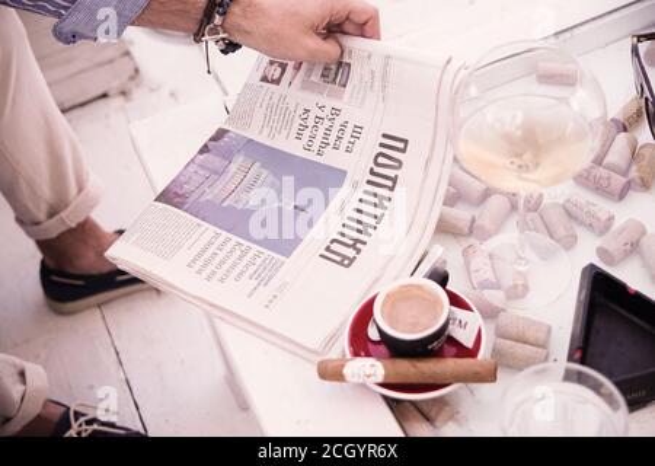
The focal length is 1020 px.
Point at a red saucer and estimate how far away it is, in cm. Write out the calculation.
Position in the image: (382, 351)
Edges: (345, 345), (481, 354)
Size in the image = √((481 - 345)² + (354 - 345)²) = 136 px
True size ≈ 11.1 cm
Distance from the camera = focal length · true size / size in the image = 1020 · 11.1 / 136 = 83.2 cm
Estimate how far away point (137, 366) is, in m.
1.39
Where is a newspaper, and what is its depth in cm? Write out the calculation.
Position in the image: (303, 194)
Edges: (187, 299), (451, 66)
Size in the image = √((451 - 187)² + (299 - 66)²) = 352 px
True size ≈ 32.5 cm
Distance from the camera = focal length · true size / size in the image = 1020 · 32.5 / 352 = 94.2 cm
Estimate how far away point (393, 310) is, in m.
0.82
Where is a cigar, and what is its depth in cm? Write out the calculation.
Position in the image: (408, 370)
Edges: (318, 370), (495, 370)
Size in the image = 495 - 318 = 177 px
True size ≈ 13.8 cm
Distance from the camera = focal length · true size / size in the image = 1020 · 13.8 / 177 = 79.5 cm
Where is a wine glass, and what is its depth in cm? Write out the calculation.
Position in the image: (526, 147)
Edges: (523, 42), (532, 307)
Size in the image = √((532 - 523)² + (307 - 42)²) = 265 px
True size ≈ 22.0 cm
Distance from the camera = focal length · true size / size in the image = 1020 · 22.0 / 265 = 84.7 cm
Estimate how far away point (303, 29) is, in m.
0.95
